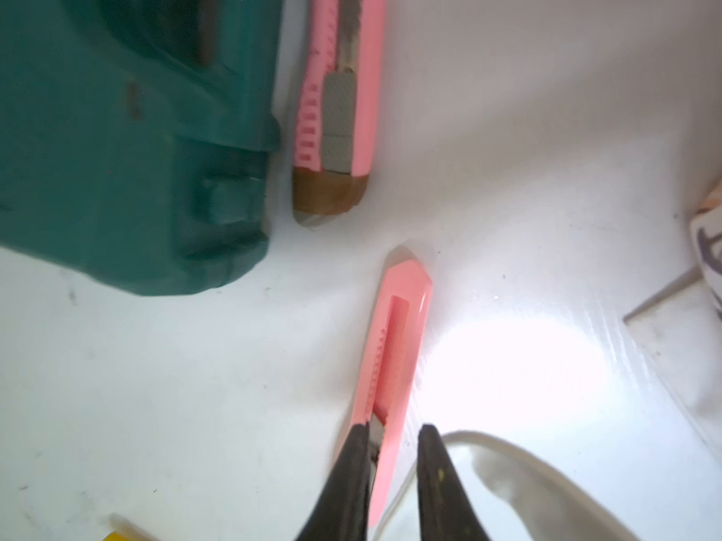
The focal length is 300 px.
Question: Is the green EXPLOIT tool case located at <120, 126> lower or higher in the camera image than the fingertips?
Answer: higher

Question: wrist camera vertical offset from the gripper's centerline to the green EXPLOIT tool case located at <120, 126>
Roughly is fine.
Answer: 0.08 m up

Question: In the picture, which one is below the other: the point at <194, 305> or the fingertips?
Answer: the fingertips

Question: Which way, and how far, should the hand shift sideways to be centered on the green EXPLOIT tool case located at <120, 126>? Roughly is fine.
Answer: 0.08 m left

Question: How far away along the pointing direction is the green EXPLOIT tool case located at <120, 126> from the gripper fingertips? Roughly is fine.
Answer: approximately 0.04 m

